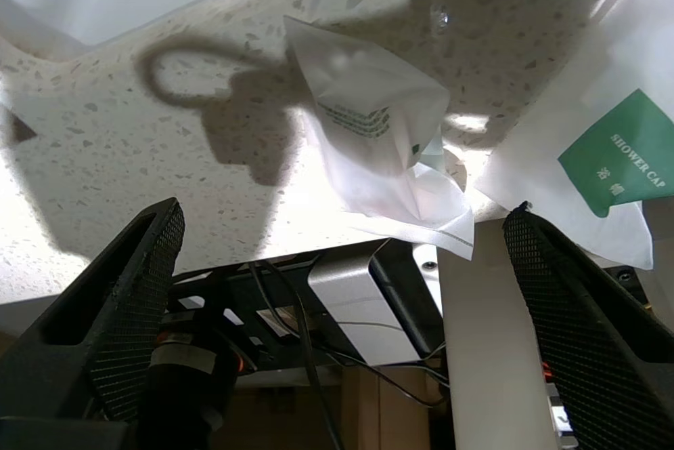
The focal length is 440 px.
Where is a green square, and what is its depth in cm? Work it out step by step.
Position in the image: (631, 160)
Endpoints: (598, 120), (660, 196)
Apparent span = √((660 − 598)² + (196 − 120)²) = 98 px
Real span ≈ 2.6 cm
Distance = focal length × real span ÷ apparent span = 440 × 2.6 ÷ 98 = 11.7 cm
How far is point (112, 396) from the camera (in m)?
0.075
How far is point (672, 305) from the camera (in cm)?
22.0
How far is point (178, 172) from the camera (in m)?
0.183
